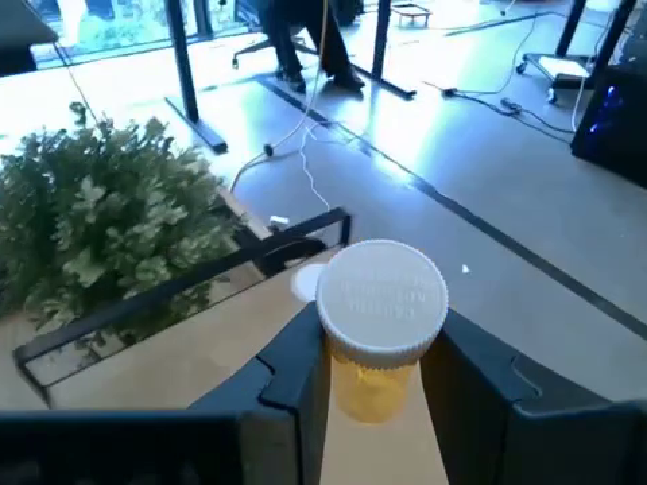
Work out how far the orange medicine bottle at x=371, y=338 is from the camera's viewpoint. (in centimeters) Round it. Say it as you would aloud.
Eight centimetres.
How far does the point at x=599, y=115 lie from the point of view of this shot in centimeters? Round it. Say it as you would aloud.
Two hundred twenty-seven centimetres.
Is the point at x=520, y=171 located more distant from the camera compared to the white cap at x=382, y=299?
Yes.
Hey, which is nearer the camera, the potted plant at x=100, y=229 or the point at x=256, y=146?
The potted plant at x=100, y=229.
